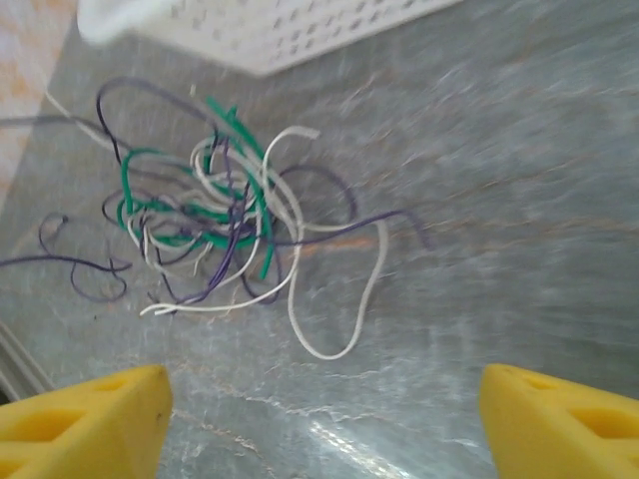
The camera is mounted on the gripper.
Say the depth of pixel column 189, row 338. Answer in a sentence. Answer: The camera is 25.8 centimeters from pixel column 189, row 338.
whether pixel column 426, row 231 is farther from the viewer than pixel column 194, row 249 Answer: No
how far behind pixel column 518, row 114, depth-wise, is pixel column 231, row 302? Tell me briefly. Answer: Just about 7.2 centimeters.
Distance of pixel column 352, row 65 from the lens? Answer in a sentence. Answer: It's 23.2 centimeters away.
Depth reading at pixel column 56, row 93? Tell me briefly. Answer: Roughly 51.4 centimeters.
